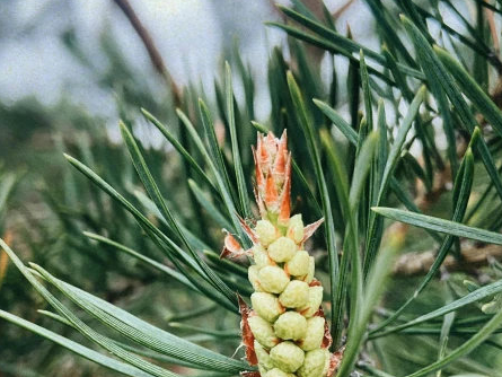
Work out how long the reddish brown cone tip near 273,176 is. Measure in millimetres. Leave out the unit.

16

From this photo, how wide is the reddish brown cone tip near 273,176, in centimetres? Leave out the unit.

0.6

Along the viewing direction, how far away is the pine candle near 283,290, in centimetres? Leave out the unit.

11.6

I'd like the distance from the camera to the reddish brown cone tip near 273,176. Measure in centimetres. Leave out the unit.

12.1

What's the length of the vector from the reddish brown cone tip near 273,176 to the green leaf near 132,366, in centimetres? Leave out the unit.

4.0

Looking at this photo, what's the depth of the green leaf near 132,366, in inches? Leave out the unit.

4.8

